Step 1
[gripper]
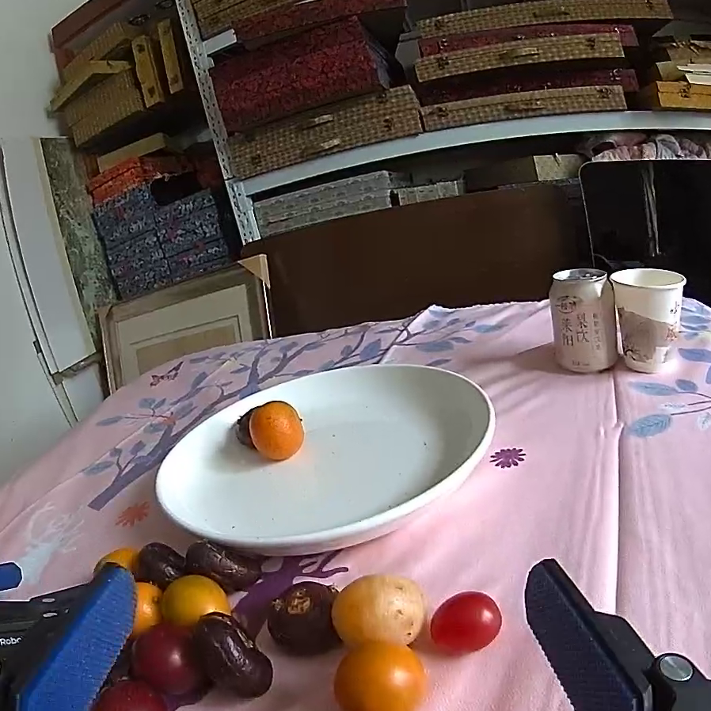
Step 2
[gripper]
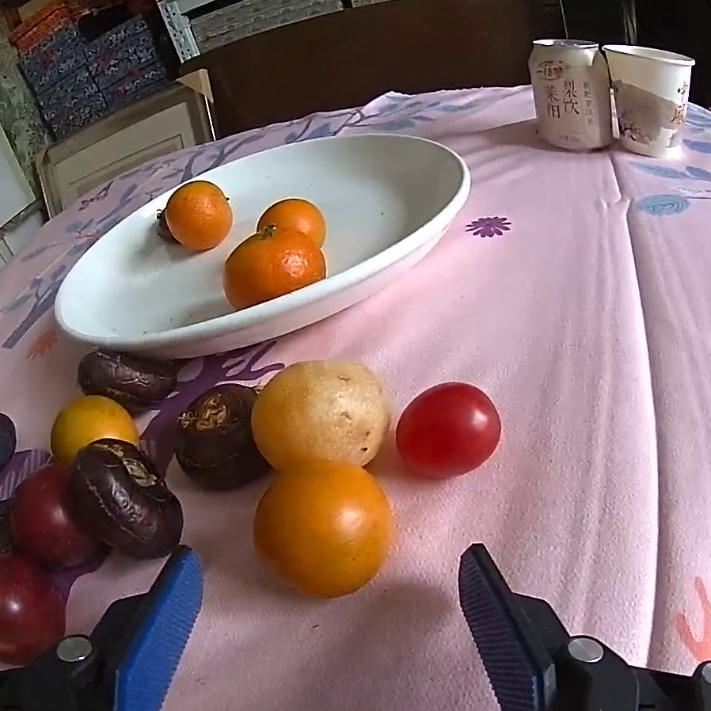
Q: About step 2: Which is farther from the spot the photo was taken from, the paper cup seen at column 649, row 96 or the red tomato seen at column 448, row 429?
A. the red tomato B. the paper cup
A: B
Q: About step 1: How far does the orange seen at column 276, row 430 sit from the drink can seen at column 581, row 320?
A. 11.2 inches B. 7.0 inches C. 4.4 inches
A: A
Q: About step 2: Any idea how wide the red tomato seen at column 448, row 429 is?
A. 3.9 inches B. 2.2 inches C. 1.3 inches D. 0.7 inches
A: C
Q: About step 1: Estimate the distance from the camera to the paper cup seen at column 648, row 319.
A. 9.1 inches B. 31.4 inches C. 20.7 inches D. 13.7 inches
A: D
